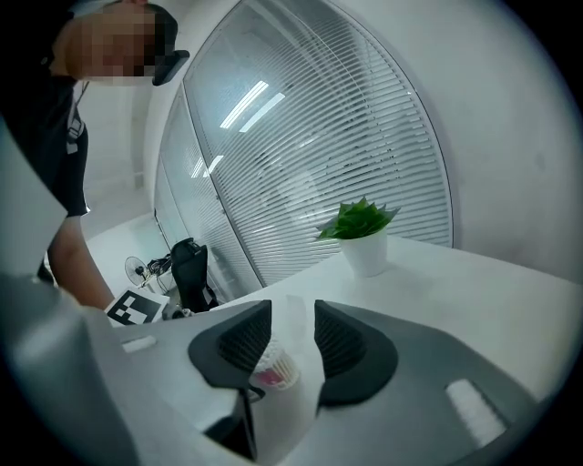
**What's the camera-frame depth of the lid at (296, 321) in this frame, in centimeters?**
About 23.5cm from the camera.

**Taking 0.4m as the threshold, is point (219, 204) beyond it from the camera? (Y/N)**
Y

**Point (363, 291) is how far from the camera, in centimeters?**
23.9cm.

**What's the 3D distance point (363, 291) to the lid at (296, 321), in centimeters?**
Close to 14.0cm.

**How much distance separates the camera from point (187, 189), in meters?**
The depth is 1.136m.

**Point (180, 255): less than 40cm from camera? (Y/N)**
N

